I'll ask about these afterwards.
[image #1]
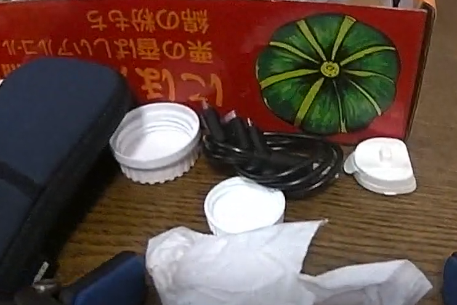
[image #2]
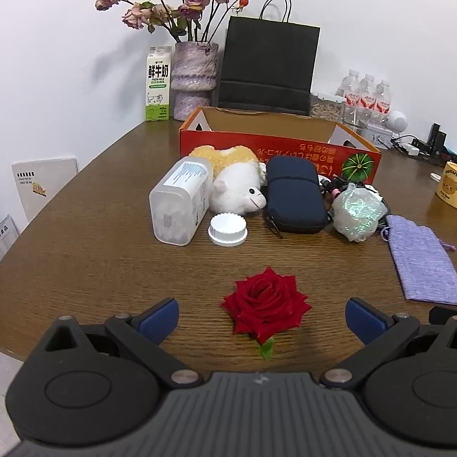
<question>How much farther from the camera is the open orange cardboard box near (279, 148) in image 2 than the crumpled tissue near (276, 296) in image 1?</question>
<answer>26.5 cm</answer>
